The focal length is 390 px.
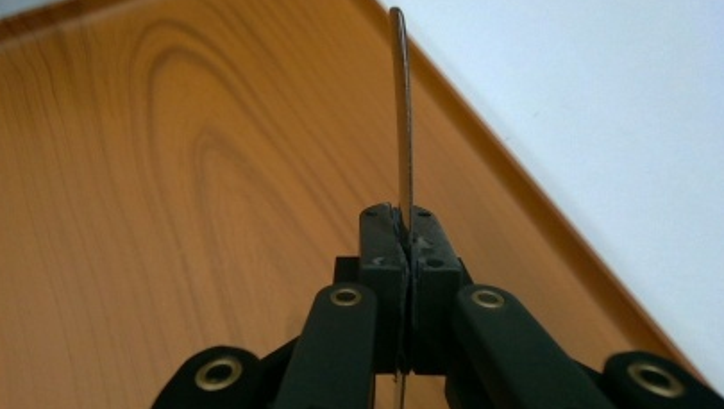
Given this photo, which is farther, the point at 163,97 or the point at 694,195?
the point at 163,97

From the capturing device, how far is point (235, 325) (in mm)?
154

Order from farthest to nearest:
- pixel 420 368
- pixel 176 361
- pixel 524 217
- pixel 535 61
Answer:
pixel 535 61
pixel 524 217
pixel 176 361
pixel 420 368

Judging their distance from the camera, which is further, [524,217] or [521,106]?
[521,106]

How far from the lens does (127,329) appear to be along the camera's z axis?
0.504 ft

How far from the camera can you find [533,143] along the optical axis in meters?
0.193

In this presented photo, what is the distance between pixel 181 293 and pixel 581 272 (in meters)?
0.165

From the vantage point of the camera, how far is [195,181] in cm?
18.3

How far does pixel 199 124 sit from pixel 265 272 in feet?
0.292

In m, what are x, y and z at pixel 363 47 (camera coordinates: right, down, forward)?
(0.001, -0.089, 0.219)

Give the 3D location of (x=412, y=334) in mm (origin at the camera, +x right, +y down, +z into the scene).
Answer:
(10, 26, 78)

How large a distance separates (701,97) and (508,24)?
0.107 m

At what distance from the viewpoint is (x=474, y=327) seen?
63mm

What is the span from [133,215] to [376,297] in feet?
0.494

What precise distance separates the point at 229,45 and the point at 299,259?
138 millimetres

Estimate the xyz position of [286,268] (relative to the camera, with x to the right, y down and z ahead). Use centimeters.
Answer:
(-3.2, 2.7, 16.4)

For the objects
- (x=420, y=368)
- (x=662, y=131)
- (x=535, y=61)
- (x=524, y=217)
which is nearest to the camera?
(x=420, y=368)

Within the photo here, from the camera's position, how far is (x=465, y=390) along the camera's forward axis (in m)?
0.067

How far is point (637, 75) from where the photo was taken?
0.212 m

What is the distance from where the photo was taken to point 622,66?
21.4cm

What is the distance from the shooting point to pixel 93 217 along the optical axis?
0.176 metres

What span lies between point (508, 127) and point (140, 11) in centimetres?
22.9

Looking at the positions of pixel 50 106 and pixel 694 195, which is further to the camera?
pixel 50 106
